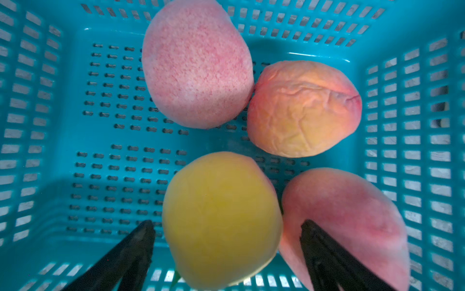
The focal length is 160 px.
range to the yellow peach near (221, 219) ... 8 cm.
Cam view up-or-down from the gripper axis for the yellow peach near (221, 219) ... Up.
